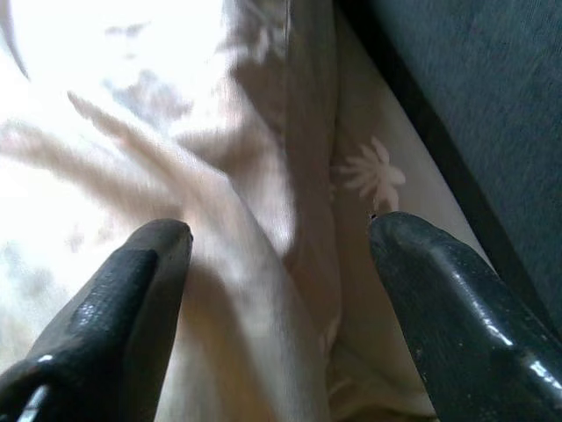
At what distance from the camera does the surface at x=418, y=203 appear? 11.0 inches
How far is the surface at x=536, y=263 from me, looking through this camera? 8.7 inches
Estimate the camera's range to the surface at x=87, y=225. 4.6 inches
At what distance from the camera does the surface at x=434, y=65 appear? 10.5 inches
